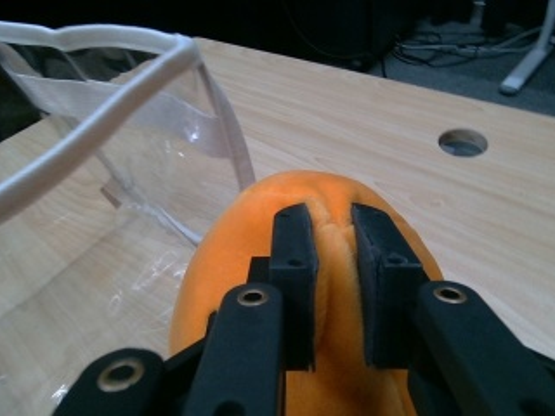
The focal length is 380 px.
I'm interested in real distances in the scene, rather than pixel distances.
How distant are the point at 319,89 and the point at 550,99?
1.412m

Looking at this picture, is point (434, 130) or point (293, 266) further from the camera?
point (434, 130)

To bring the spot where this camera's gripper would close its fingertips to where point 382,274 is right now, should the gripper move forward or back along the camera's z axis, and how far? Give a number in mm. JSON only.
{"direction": "back", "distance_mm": 36}

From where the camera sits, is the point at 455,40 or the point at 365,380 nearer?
the point at 365,380

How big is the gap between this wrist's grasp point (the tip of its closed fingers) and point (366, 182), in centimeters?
27.4

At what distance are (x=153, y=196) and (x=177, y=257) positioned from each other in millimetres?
97

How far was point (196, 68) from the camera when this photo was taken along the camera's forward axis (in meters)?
0.163

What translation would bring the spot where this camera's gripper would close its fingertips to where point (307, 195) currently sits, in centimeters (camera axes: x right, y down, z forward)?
(-0.3, -1.1, 2.3)

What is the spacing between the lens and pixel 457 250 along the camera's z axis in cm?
30.4

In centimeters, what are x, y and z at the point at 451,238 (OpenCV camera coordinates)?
(14.8, 2.6, 31.3)

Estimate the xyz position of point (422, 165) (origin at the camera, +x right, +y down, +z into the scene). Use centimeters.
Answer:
(14.8, -4.3, 37.8)

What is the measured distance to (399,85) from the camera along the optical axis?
0.485m

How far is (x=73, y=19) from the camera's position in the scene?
5.073 feet

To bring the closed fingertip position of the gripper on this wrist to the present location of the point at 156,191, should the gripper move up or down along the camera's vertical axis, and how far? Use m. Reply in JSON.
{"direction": "up", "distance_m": 0.025}

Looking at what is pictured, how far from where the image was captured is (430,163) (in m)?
0.378

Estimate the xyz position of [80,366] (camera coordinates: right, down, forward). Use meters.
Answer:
(-0.150, 0.121, 0.293)

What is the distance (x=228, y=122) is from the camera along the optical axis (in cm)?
18.6

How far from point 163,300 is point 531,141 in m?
0.391

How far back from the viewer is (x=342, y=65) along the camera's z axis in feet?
5.832

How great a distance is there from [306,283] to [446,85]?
180.2cm

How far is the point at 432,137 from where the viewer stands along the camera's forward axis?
406mm

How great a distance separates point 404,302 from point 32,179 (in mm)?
110

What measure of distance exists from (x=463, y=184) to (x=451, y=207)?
33 millimetres

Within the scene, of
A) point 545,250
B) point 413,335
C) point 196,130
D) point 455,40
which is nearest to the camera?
point 413,335

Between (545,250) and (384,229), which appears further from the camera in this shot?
(545,250)

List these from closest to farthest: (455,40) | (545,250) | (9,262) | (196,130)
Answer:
1. (196,130)
2. (545,250)
3. (9,262)
4. (455,40)

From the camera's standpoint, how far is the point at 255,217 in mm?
137
